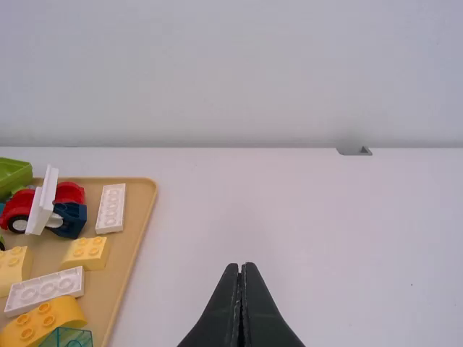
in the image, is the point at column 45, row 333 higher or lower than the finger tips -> lower
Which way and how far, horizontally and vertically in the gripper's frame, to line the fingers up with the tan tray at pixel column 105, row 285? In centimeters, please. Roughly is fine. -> 14 left, 16 down
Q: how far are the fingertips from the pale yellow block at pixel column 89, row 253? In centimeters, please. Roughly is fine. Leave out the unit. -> 27
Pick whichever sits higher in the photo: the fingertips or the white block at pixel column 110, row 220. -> the white block at pixel column 110, row 220
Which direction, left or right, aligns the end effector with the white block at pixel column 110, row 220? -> left
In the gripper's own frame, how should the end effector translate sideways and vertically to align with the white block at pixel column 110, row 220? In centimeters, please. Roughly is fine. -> 17 left, 14 down
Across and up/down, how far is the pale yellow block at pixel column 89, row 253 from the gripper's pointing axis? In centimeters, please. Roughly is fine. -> 16 left, 14 down
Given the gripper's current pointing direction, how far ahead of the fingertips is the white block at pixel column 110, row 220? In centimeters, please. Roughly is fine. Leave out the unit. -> 24
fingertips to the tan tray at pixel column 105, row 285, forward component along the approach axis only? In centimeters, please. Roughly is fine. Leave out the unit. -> 15
